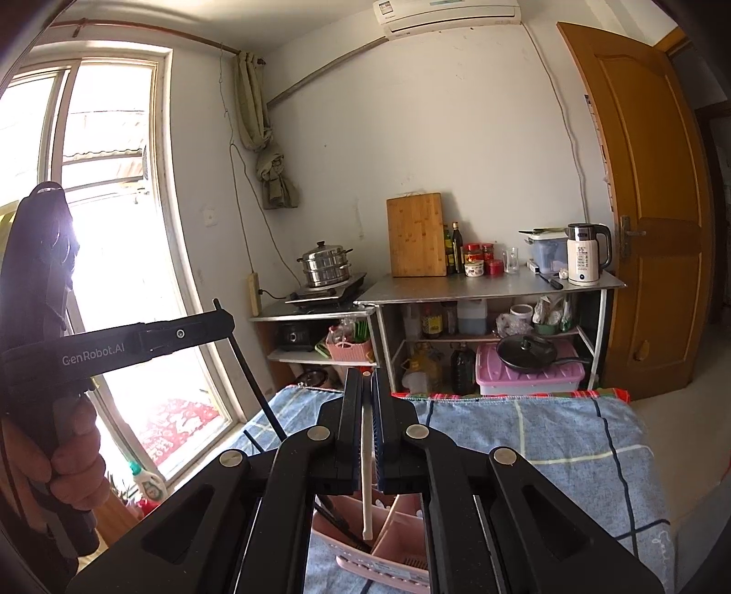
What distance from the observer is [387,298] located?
123.4 centimetres

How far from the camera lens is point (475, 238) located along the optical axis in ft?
4.57

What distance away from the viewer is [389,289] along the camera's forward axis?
135.7cm

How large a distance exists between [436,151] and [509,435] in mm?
1407

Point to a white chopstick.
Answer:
[366,479]

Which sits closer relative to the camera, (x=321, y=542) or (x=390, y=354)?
(x=321, y=542)

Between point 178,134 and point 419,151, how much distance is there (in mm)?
1289

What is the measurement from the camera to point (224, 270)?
1.33 m

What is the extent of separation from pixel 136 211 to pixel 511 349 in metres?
2.54

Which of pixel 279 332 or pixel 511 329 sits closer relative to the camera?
pixel 511 329

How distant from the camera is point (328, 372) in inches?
66.39

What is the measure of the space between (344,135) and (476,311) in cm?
126.2

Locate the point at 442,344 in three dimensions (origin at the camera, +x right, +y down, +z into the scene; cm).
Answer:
(44.8, 21.4, 156.3)

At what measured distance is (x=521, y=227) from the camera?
1273 millimetres

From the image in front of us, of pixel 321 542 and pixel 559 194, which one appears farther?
pixel 559 194

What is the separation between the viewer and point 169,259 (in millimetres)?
1125

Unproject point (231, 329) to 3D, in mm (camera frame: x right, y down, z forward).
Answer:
(-86, 15, 168)

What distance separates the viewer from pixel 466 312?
4.611 feet
